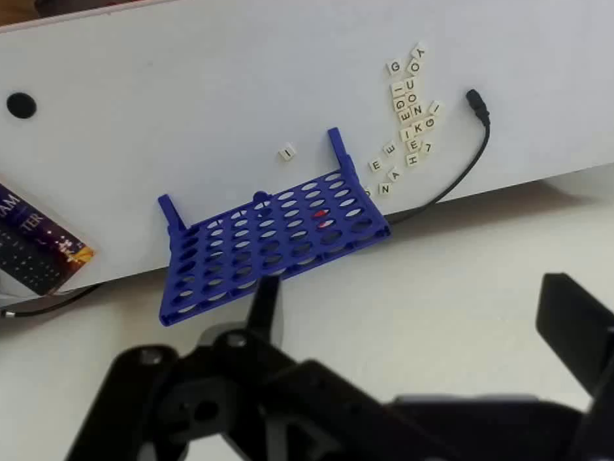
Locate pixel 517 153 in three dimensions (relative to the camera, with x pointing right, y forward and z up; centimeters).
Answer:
(33.8, 76.0, 12.4)

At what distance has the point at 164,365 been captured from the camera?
4.15 inches

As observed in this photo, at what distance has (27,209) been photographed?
0.66m

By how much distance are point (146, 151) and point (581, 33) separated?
65.0 cm

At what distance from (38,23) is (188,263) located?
13.35 inches

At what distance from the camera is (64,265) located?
68.9cm

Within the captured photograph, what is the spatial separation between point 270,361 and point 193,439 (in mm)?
29

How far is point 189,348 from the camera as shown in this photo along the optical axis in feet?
2.10

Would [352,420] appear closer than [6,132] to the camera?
Yes

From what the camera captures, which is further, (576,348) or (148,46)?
(148,46)

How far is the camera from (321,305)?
672 millimetres

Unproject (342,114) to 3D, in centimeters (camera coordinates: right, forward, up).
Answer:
(5.2, 69.0, 16.7)

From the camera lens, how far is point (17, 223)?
2.171 ft

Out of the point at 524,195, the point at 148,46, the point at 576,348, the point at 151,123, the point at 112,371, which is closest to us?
the point at 112,371

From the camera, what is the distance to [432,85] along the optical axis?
2.274ft

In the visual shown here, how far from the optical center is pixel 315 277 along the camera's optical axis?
2.404 ft

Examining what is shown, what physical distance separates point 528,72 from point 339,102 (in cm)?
28.9

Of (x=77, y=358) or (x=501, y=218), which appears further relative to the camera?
(x=501, y=218)

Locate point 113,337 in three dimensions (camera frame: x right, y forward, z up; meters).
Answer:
(-0.275, 0.691, -0.153)

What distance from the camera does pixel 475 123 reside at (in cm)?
72.7

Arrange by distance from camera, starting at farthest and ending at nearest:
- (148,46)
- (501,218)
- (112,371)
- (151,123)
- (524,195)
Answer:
(524,195)
(501,218)
(151,123)
(148,46)
(112,371)

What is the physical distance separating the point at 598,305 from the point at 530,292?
560 millimetres

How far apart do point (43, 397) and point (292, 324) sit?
322 mm
